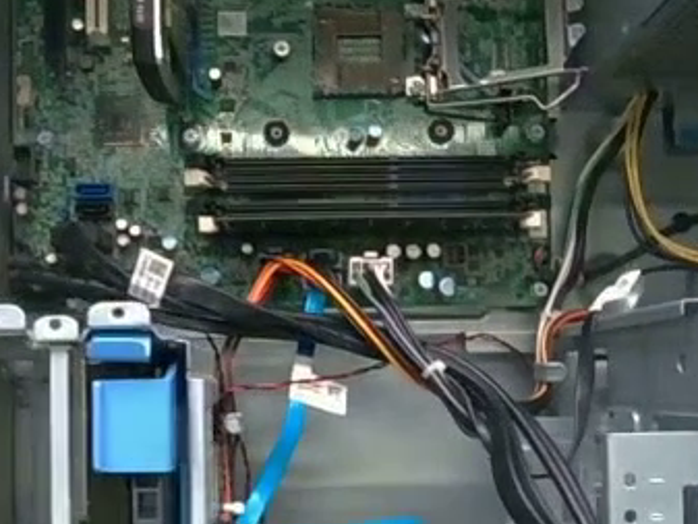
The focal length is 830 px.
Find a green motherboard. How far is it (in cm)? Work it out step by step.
Location: (361, 46)
Endpoints: (17, 86), (566, 86)
Size in the image = 566 - 17 = 549 px
Actual size ≈ 24.2 cm
Depth = focal length * actual size / size in the image = 830 * 24.2 / 549 = 36.6 cm
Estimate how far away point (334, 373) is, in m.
0.33
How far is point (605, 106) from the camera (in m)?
0.38
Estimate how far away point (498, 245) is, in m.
0.37
